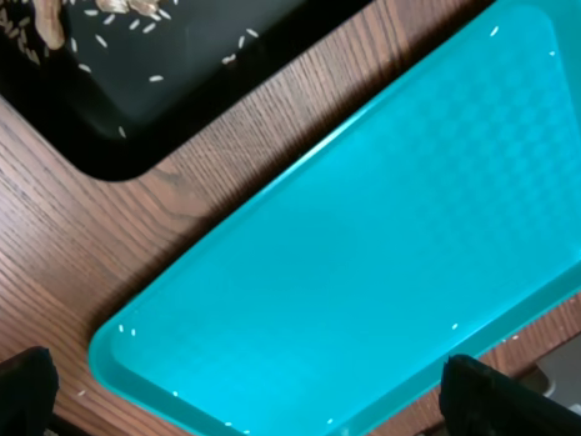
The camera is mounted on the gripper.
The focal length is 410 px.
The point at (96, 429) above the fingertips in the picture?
no
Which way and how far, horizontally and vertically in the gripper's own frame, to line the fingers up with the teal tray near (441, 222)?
right by 15cm, down by 7cm
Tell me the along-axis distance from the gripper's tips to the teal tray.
22cm
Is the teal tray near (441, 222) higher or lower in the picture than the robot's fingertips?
higher
